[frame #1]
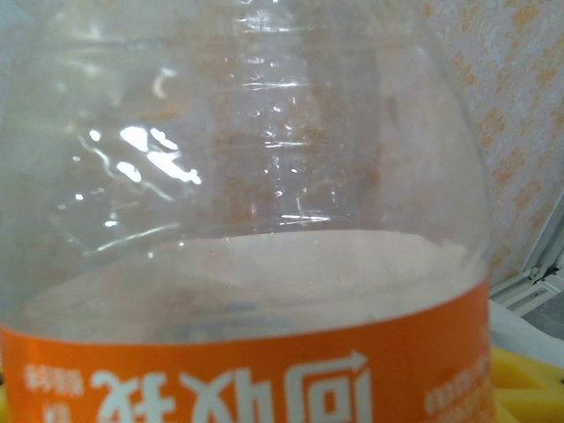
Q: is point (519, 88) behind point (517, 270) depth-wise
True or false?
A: False
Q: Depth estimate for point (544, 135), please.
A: ~420 millimetres
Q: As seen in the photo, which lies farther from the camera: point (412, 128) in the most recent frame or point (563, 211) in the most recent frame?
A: Point (563, 211) in the most recent frame
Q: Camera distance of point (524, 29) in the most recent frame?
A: ~310 millimetres
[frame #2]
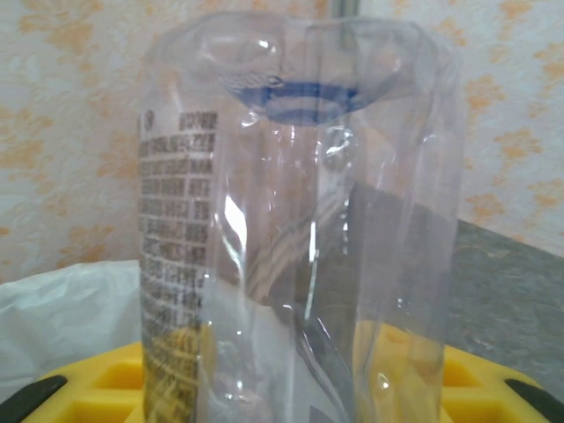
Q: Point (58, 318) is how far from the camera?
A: ~243 millimetres
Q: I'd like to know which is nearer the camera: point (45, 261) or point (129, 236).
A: Point (45, 261)
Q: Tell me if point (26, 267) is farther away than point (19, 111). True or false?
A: True
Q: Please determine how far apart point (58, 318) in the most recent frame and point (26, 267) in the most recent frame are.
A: ~83 millimetres
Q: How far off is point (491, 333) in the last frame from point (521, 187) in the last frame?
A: ~233 millimetres
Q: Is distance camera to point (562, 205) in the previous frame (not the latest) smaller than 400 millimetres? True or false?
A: False
